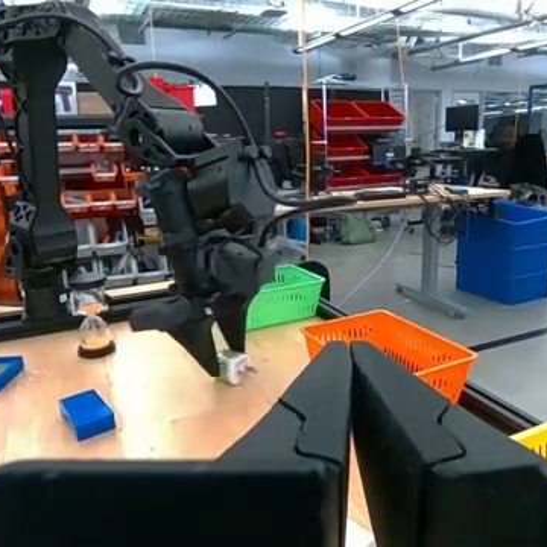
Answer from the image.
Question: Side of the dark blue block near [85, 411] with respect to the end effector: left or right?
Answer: left

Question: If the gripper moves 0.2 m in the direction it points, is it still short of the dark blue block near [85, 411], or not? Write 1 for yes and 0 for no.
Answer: 1

